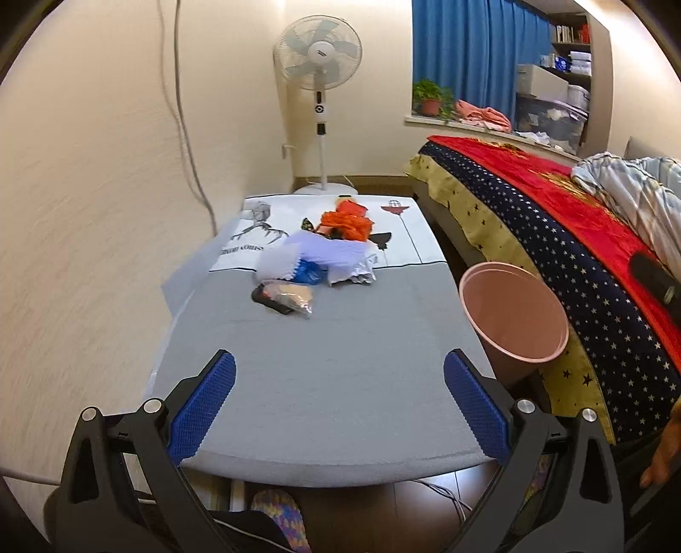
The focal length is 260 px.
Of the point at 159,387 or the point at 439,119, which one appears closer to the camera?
the point at 159,387

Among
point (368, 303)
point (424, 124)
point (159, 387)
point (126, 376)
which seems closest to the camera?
point (126, 376)

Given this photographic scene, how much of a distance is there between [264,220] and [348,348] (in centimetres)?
43.6

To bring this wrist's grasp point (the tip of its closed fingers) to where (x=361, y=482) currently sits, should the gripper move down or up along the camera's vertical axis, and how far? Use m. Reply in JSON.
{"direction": "down", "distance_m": 0.170}

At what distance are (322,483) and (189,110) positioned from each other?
599 millimetres

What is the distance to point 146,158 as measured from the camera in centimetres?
26.8

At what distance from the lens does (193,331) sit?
1.154 feet

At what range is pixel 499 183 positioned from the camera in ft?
1.980

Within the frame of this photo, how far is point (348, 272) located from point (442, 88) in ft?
6.428

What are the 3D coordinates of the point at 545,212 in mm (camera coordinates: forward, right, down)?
(453, 468, -151)

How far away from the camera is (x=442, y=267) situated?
47.2cm

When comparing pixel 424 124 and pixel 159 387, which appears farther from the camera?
pixel 424 124

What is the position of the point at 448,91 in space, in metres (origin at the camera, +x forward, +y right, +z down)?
(1.518, 0.823, -1.433)

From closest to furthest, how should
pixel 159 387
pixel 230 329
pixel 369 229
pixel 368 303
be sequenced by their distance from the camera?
pixel 159 387 < pixel 230 329 < pixel 368 303 < pixel 369 229

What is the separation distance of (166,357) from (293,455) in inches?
9.04

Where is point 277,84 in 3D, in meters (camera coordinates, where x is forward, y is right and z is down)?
(1.045, -0.326, -0.992)

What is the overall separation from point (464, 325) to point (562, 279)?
0.268 meters

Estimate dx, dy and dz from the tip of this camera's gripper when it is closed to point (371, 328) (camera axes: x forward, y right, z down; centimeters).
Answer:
(24.2, 4.3, 3.9)

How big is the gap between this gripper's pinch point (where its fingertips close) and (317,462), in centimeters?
18.3

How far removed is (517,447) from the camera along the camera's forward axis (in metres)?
0.046

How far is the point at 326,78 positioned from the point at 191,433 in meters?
1.470

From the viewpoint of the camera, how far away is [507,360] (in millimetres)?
334

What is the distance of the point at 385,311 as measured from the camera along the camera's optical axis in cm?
39.9

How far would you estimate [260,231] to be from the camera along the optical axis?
0.599 metres

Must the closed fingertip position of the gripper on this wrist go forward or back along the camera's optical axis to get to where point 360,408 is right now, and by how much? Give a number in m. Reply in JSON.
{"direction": "forward", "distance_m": 0.145}

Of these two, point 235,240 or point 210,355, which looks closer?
point 210,355

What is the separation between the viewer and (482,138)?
1.486 metres
